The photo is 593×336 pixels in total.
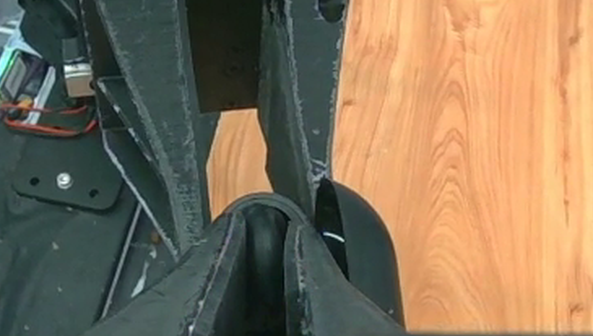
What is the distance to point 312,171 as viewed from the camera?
167 millimetres

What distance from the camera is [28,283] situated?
0.429 m

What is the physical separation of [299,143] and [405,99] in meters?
0.361

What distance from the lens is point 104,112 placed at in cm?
20.6

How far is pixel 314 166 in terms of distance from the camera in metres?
0.167

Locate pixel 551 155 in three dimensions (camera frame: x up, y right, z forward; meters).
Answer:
(0.010, 0.184, 0.504)

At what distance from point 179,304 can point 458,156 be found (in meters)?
0.423

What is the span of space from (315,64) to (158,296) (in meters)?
0.083

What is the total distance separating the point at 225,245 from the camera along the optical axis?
0.126m

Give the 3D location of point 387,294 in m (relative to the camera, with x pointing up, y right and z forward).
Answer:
(-0.025, 0.018, 0.138)

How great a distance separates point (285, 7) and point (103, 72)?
6.1 centimetres

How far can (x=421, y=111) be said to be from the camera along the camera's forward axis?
514 millimetres

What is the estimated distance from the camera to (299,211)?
0.517ft

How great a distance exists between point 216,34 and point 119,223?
0.936 ft

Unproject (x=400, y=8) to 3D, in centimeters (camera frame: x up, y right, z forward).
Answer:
(12.8, 8.3, 55.8)

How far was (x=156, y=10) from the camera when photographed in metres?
0.156

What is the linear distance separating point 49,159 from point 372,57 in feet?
0.809

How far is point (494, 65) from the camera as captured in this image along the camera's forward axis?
53.8 cm

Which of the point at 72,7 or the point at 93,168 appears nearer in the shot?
the point at 72,7
